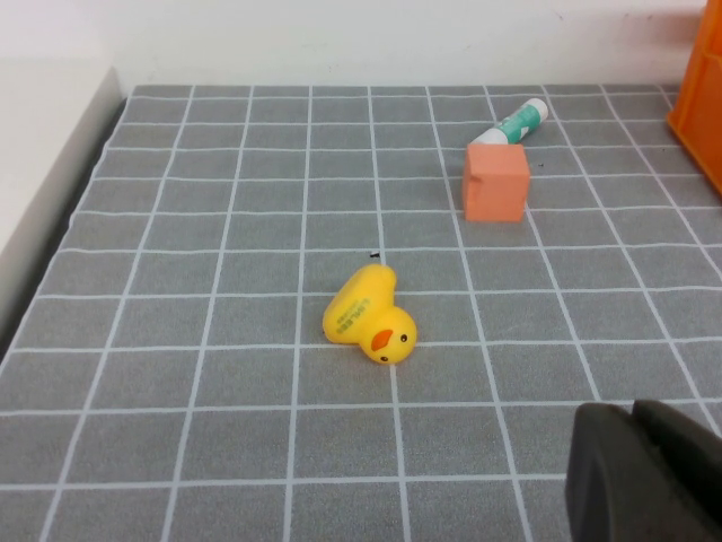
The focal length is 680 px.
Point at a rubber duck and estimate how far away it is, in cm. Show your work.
Position in the image: (369, 320)
Edge pixels: (338, 295), (415, 329)
Size in the image = sqrt((415 - 338)^2 + (329 - 295)^2) = 84 px
Real size: about 4.3 cm
Distance from the camera = focal length * real size / size in the image = 680 * 4.3 / 84 = 34.8 cm
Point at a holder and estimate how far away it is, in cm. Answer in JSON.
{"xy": [705, 95], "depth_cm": 48.2}
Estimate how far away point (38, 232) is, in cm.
42.9
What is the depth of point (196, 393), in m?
0.33
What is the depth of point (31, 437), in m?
0.31
